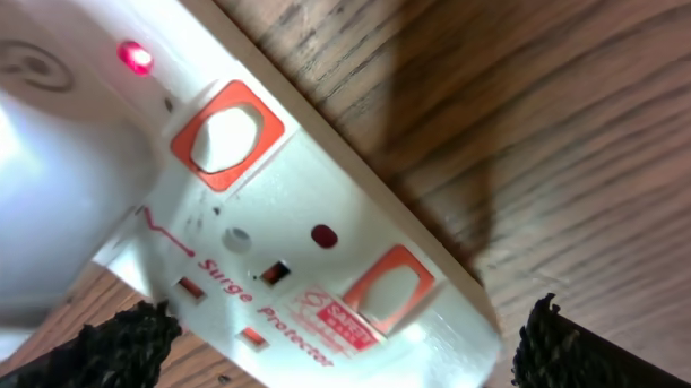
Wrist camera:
> Please tell me the depth of the point at (381, 11) as seen from the camera. Reply in plain English.
I'd estimate 8.6 cm.
> the small red light at (134, 57) or the bulky white plug at (46, 170) nearer to camera
Reply in plain English.
Closer: the bulky white plug
> Tell me the distance from the viewpoint to the point at (582, 352). Reply in plain English.
Somewhere near 7.3 cm.
> How far from the camera would you say the point at (618, 242) is? Reply in plain English.
Roughly 10.7 cm.
> What depth would a depth sensor at the camera report for the point at (325, 257)? Reply in plain English.
Close to 8.9 cm.
